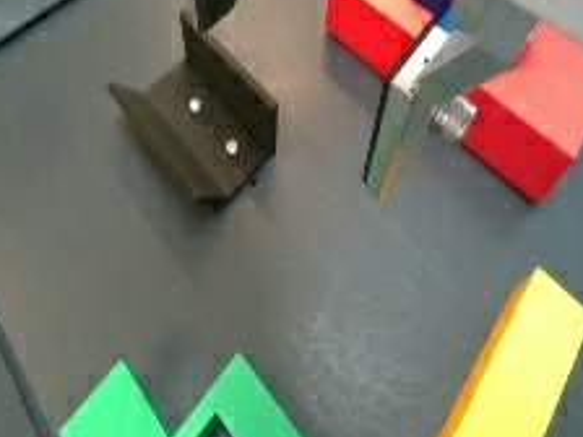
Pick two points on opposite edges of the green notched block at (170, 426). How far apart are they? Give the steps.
True size ≈ 13.4 cm
Opposite edges: (63, 426), (292, 426)
Apparent size = 292 − 63 = 229 px
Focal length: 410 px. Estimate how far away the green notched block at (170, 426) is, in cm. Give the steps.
Depth = focal length × true size ÷ apparent size = 410 × 13.4 ÷ 229 = 24.0 cm
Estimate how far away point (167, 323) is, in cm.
29.3
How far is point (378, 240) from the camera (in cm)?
32.2
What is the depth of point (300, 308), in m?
0.298
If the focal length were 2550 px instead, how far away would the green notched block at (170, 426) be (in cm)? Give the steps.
Depth = focal length × true size ÷ apparent size = 2550 × 13.4 ÷ 229 = 149.2 cm
